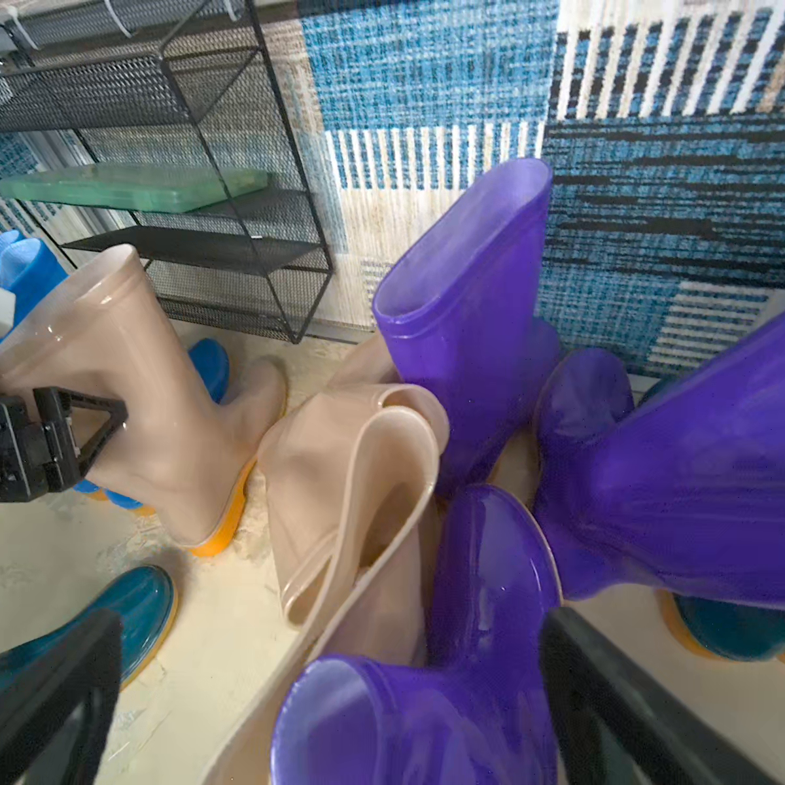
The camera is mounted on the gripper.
Give the horizontal offset in the image from the fingertips to the beige boot @ (97, 341).
Answer: left: 6.9 in
Straight-line distance, gripper fingertips to the short purple boot @ (777, 488)?
Answer: 9.1 in
